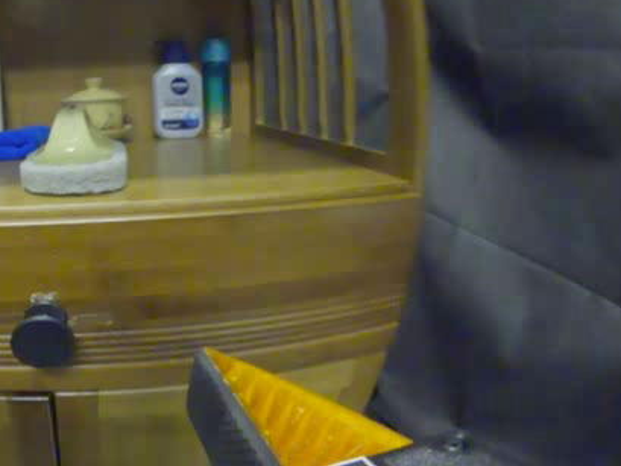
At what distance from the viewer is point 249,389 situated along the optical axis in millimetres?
136

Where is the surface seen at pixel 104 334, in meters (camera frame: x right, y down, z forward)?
(-0.128, 0.079, 0.293)

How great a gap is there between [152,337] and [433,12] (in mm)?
837

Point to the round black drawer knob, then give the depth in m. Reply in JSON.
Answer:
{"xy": [43, 336], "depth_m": 0.239}

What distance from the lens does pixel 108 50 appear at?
0.533 meters

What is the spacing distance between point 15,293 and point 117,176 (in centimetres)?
11.1

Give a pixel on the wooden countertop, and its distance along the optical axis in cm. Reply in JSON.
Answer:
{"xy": [274, 181], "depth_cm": 35.8}

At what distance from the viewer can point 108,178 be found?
0.964ft

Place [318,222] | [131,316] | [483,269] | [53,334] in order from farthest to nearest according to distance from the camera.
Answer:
[483,269], [318,222], [131,316], [53,334]

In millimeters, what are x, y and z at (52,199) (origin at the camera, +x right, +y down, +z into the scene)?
(-159, -23, 273)

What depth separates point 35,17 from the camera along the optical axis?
475 mm

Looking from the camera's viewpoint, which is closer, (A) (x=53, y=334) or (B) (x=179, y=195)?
(A) (x=53, y=334)

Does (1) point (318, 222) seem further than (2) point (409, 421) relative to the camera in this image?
No

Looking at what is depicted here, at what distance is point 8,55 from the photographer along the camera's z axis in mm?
475

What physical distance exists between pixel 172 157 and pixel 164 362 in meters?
0.228

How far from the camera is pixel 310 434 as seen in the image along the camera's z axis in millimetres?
114

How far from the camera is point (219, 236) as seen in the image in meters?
0.304

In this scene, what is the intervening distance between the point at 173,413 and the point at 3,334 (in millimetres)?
150

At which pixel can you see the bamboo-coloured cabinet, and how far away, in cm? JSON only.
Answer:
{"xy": [395, 72], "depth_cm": 36.1}

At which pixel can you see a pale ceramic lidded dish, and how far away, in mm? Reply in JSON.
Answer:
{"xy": [107, 111], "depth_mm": 492}

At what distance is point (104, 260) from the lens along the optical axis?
0.904 feet
